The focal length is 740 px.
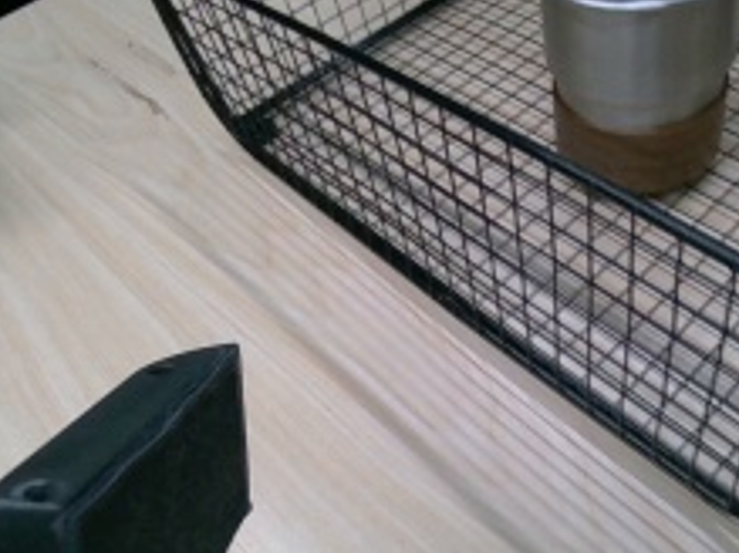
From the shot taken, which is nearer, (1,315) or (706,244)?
(706,244)

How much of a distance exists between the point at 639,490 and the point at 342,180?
7.78 inches

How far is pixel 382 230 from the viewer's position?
1.043ft

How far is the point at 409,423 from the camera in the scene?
0.256 meters

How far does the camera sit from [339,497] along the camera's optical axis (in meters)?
0.245

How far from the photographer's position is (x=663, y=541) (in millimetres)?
205

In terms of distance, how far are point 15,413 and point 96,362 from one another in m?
0.035

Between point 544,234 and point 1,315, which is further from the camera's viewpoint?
point 1,315

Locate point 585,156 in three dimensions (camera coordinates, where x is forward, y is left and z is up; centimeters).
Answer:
(28.8, -8.7, 4.8)

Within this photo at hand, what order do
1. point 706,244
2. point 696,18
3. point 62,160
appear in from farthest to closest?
point 62,160
point 696,18
point 706,244

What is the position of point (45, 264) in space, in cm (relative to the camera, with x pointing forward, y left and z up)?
(36.4, 14.7, 0.5)

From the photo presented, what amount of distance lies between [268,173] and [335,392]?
0.452ft

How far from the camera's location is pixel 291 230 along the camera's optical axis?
1.104ft

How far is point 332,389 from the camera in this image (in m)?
0.274

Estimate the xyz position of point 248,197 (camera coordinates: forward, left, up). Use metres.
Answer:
(0.361, 0.055, 0.037)

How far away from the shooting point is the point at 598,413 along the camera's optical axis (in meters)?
0.233

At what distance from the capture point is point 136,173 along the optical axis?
39.5 centimetres

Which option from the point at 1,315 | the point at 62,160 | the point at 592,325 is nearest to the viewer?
the point at 592,325

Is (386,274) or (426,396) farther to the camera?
(386,274)

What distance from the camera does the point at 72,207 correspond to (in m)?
0.389

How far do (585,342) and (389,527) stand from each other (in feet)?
0.309

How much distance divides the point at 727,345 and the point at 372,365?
0.128m

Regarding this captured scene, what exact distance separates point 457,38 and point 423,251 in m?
0.157
